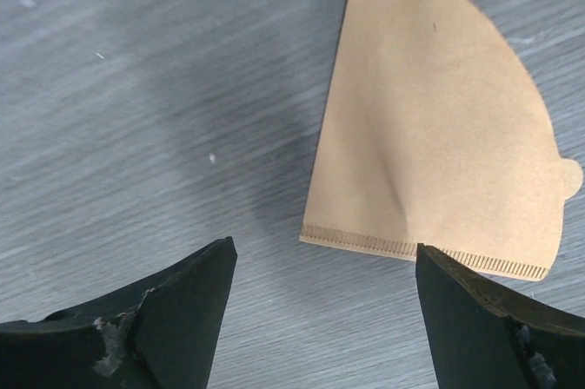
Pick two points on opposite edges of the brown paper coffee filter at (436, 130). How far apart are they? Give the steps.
True size ≈ 9.8 cm
Endpoints: (326, 109), (559, 155)
Size in pixels = √((559 - 326)² + (155 - 109)²) = 237 px
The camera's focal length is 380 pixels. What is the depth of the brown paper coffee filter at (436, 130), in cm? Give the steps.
Depth = focal length · true size / size in pixels = 380 · 9.8 / 237 = 15.7 cm
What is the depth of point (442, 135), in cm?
15.4
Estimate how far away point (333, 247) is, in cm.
17.3
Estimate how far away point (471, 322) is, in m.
0.09
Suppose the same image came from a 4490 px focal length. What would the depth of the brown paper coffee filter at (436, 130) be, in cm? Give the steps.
Depth = focal length · true size / size in pixels = 4490 · 9.8 / 237 = 185.7 cm
